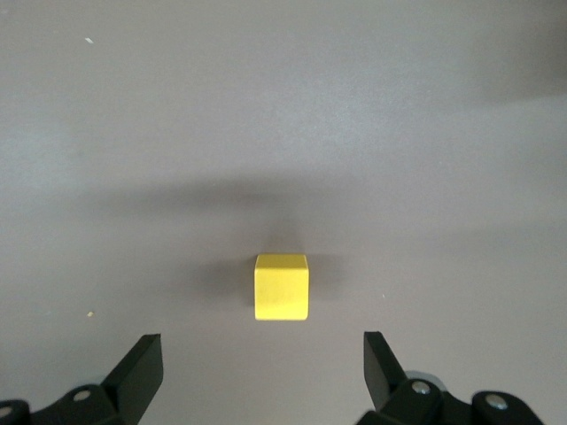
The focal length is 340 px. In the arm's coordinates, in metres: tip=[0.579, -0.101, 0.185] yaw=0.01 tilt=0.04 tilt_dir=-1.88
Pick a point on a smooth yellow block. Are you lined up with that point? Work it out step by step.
Smooth yellow block: at (280, 274)
Spot straight below the gripper: (275, 242)
Error right in the picture ≈ 0.006 m
Error up in the picture ≈ -0.018 m
Picture right, in the arm's axes = (cos(yaw), sin(yaw)) = (cos(0.01), sin(0.01)) = (1.000, 0.010)
Picture up, in the arm's axes = (-sin(yaw), cos(yaw)) = (-0.010, 1.000)
Move = error right · picture right + error up · picture up = 0.006 · (1.000, 0.010) + (-0.018) · (-0.010, 1.000) = (0.006, -0.018) m
Target = tip + move = (0.579, -0.101) + (0.006, -0.018) = (0.585, -0.119) m
Distance to move = √(0.006² + (-0.018)²) = 0.019 m
Lined up (within 0.02 m)? 0.019 < 0.02, so yes
